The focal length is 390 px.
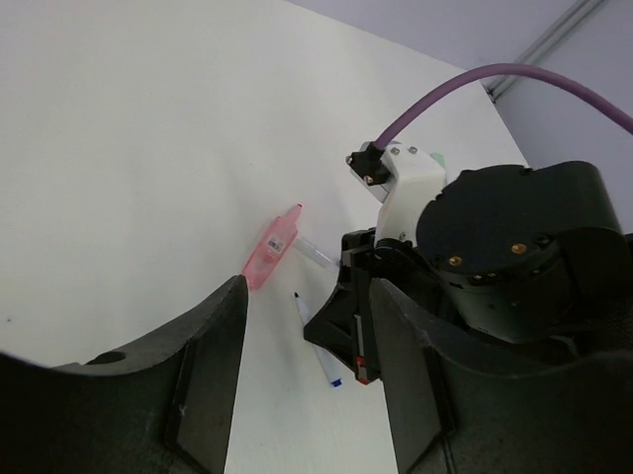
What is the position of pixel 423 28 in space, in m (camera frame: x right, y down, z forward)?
(0.201, -0.405, 0.727)

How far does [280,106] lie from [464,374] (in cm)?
45.5

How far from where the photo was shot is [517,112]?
87.7 centimetres

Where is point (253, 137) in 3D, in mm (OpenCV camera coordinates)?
(-70, -113, 422)

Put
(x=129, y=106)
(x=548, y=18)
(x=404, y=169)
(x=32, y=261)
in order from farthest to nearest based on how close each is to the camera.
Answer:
(x=548, y=18), (x=129, y=106), (x=32, y=261), (x=404, y=169)

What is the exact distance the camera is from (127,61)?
1.275 feet

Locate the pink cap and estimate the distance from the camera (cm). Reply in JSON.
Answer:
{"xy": [272, 249], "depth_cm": 34.7}

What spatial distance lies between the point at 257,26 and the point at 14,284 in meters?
0.450

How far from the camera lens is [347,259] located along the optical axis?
24.8 cm

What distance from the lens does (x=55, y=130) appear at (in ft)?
1.035

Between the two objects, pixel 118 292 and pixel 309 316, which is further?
pixel 309 316

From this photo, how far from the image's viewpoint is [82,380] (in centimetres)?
4.3

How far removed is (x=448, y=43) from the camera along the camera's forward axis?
2.542 ft

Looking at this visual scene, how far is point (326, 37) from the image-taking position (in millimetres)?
613

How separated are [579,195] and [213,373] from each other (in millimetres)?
129

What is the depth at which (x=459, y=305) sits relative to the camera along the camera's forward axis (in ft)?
0.531

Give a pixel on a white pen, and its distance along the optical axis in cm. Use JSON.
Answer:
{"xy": [302, 308], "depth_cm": 34.5}

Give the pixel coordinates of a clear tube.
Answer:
[316, 253]

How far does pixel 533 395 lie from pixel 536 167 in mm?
932

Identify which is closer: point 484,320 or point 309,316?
point 484,320
